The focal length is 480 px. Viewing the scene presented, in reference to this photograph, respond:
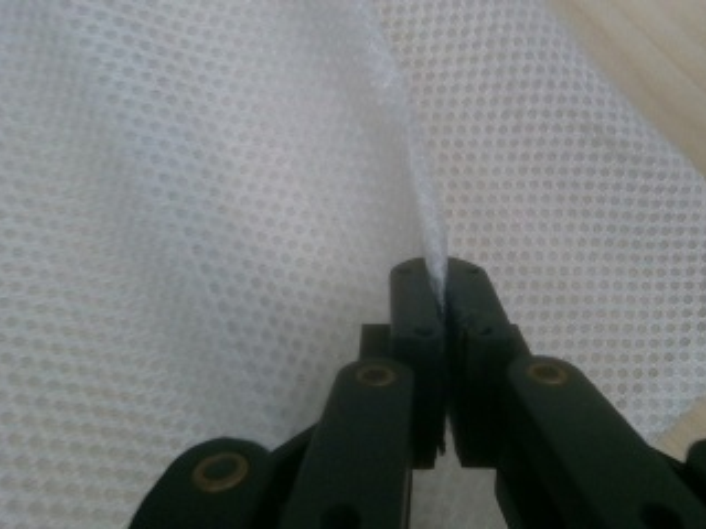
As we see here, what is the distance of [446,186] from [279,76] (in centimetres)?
5.9

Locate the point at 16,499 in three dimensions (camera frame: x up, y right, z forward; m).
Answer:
(-0.046, -0.065, 0.098)

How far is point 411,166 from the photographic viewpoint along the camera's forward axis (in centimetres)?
12.3

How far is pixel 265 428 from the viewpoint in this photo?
11.3 centimetres

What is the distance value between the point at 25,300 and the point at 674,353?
0.175 m

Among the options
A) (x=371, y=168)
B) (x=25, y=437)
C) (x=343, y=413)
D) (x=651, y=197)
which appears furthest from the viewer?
(x=651, y=197)

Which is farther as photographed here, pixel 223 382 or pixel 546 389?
pixel 223 382

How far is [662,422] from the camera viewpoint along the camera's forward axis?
5.35 inches

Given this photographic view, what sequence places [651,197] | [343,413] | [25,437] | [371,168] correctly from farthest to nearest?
[651,197] → [371,168] → [25,437] → [343,413]

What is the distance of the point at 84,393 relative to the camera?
0.108m

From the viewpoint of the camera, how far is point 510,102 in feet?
0.495

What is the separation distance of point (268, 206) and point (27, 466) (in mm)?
74

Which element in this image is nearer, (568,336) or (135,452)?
(135,452)

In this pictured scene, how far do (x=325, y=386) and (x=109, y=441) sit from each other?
47 millimetres

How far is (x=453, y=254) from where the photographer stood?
0.473 feet

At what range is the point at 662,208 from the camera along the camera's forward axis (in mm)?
148

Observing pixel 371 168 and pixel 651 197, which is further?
pixel 651 197

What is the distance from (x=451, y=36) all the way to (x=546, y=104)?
0.124ft

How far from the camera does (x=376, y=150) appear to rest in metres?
0.128

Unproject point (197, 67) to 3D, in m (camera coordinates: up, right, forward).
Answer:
(0.053, -0.042, 0.133)

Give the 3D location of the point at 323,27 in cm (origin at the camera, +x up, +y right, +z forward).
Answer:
(6.7, -0.8, 13.6)

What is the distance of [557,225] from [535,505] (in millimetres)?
107

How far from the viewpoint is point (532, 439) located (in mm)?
59
